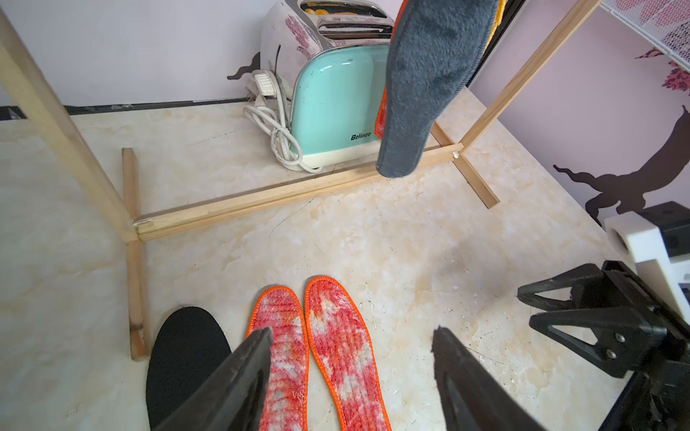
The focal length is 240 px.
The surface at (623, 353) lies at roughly 21.8 cm from the camera.
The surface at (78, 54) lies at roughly 35.7 cm from the camera.
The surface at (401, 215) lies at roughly 44.3 cm from the camera.
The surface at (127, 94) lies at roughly 42.1 cm from the camera.
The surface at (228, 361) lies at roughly 8.0 cm from the camera.
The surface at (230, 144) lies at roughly 42.4 cm from the camera.
